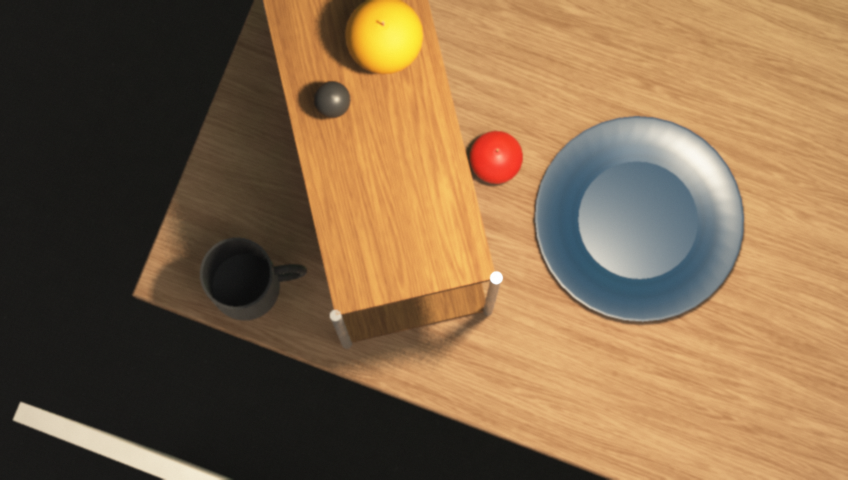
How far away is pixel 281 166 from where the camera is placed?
2.188 m

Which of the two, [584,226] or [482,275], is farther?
[584,226]

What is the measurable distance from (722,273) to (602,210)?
16.2cm

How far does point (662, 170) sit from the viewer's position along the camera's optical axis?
7.157 ft

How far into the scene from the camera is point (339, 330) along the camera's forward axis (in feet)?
6.450

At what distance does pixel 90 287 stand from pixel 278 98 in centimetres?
93.3

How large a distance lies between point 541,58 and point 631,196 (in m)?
0.204

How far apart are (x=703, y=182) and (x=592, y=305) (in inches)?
8.04

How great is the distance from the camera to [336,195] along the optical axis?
1.906m

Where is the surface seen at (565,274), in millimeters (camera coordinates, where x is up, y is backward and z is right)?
(-41, -2148, 169)

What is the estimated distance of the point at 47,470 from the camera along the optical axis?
296.3cm

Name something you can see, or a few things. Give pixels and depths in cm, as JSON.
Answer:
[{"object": "mug", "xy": [244, 278], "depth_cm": 216.0}]

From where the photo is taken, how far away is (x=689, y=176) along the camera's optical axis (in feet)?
7.142

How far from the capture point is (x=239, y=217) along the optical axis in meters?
2.177

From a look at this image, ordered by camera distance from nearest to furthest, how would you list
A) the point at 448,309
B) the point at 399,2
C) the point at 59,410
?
the point at 399,2, the point at 448,309, the point at 59,410

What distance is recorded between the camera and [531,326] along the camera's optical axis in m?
2.154

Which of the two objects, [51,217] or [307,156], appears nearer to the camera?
[307,156]

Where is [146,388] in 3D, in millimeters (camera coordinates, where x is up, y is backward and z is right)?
(-247, -2986, -461)
